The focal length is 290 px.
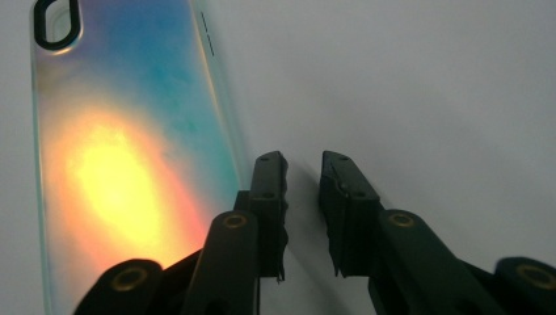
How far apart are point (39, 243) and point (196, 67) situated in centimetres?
8.5

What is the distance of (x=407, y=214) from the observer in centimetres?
6.9

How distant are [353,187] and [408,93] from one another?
0.072 metres

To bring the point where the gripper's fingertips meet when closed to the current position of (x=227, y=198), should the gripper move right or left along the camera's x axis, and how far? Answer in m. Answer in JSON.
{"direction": "left", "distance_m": 0.026}

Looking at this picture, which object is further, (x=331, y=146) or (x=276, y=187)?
(x=331, y=146)

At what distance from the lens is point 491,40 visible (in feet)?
0.434

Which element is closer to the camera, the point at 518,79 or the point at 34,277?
the point at 34,277

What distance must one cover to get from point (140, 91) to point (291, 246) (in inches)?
3.32

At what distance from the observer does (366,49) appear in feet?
0.434

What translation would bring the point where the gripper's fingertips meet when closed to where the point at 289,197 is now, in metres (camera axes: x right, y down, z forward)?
(-0.004, 0.009, 0.001)

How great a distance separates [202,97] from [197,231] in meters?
0.050

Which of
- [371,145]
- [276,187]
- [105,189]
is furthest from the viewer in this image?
[371,145]

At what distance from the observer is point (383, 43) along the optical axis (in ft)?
0.436

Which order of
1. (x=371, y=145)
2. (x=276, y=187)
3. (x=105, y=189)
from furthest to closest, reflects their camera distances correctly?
(x=371, y=145)
(x=105, y=189)
(x=276, y=187)

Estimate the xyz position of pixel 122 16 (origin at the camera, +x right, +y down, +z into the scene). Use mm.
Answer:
(-70, -64, 128)

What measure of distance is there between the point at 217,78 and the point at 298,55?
39 mm

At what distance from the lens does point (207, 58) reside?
13.2 centimetres

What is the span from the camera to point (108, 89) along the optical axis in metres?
0.113

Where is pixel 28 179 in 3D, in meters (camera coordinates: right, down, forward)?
(-0.088, 0.008, 0.100)

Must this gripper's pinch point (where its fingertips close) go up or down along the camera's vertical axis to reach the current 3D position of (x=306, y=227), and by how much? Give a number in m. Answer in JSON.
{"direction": "down", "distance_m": 0.021}

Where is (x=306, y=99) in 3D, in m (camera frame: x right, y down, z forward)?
(0.013, -0.026, 0.126)

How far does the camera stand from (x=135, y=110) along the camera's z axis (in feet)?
0.356

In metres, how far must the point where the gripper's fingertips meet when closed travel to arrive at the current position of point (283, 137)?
0.018

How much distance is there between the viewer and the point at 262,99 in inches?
4.96

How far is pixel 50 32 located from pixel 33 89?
32 millimetres

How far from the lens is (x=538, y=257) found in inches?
4.09
